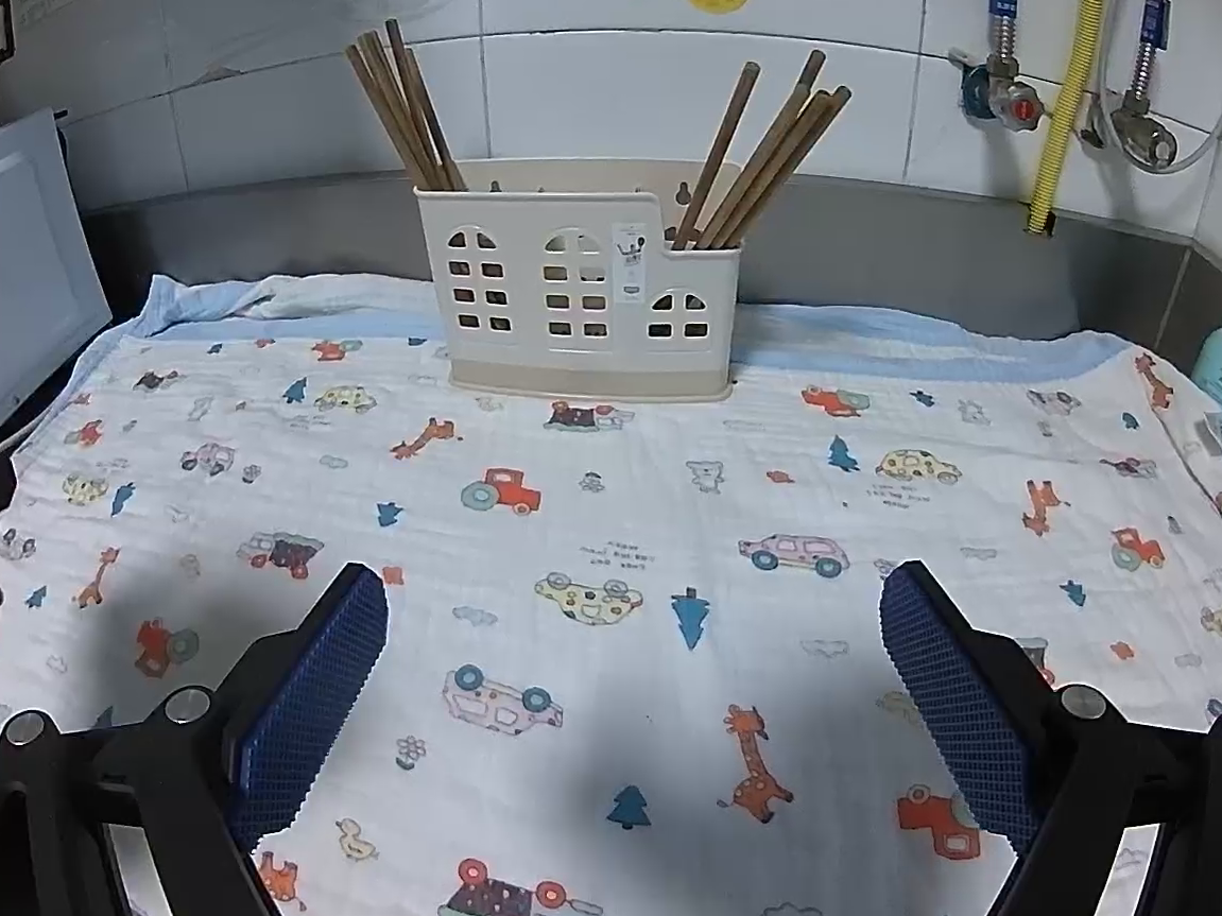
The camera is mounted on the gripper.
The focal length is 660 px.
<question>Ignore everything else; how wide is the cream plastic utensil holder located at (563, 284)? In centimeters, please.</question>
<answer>18.8 centimeters</answer>
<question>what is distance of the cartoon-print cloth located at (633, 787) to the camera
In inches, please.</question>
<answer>8.8 inches</answer>
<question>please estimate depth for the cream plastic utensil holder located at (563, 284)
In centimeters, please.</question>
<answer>38.3 centimeters</answer>
